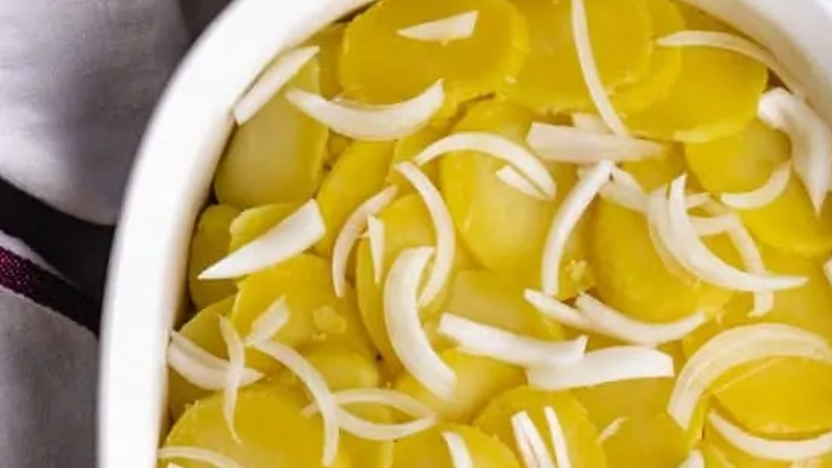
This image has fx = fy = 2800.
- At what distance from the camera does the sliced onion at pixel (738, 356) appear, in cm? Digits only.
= 75.1
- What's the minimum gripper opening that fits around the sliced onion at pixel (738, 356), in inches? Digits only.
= 0.4
